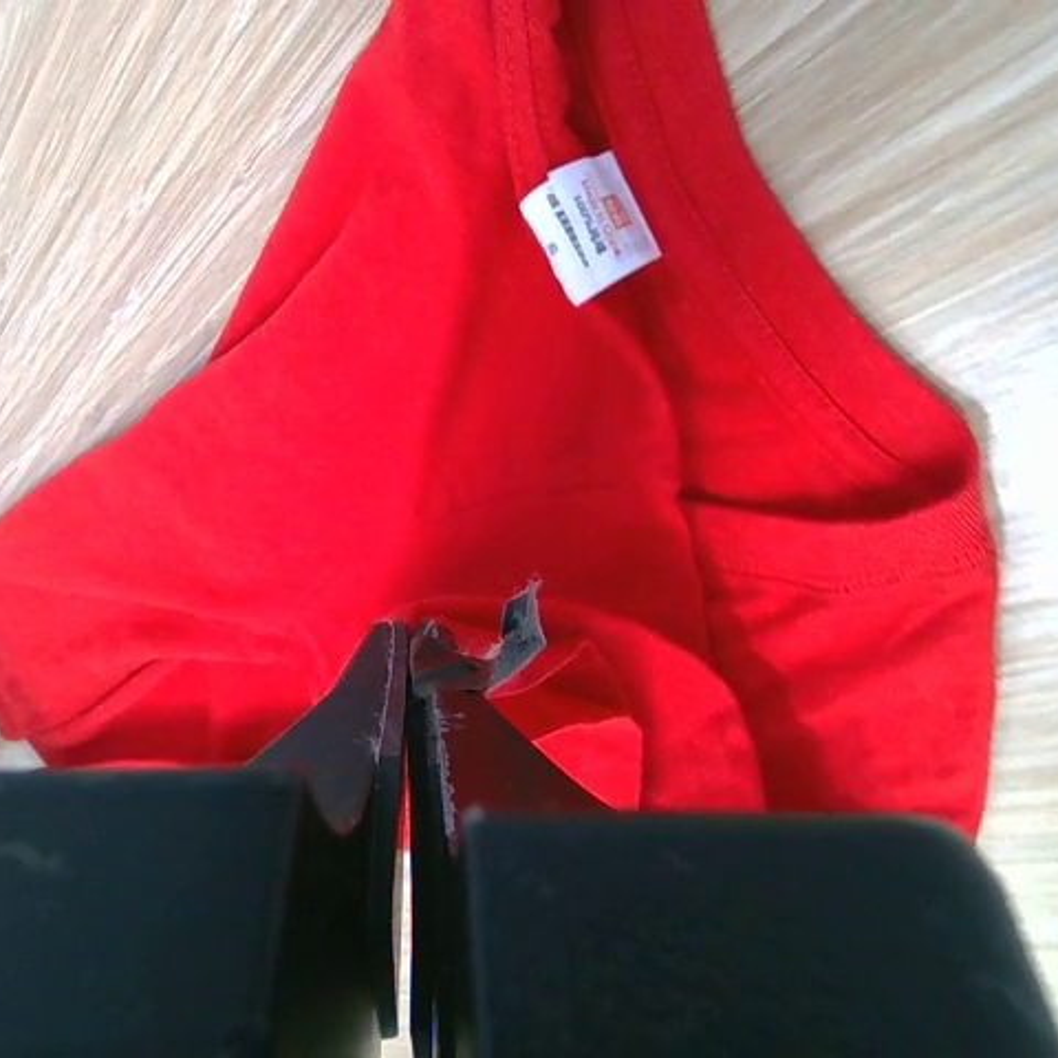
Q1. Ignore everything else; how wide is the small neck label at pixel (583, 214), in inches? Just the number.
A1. 0.8

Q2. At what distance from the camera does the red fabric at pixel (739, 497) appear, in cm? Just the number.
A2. 21.2

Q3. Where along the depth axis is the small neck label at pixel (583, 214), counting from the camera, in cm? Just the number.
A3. 17.7

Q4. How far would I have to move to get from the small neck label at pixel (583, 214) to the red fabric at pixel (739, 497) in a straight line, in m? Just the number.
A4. 0.080

